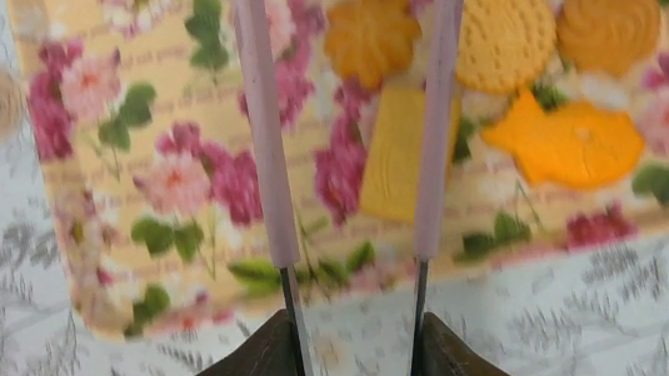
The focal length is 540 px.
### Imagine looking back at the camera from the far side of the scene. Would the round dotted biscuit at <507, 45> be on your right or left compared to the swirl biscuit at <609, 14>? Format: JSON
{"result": "right"}

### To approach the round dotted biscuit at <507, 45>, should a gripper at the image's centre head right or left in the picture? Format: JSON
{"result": "right"}

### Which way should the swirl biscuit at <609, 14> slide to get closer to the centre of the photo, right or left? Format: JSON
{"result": "left"}

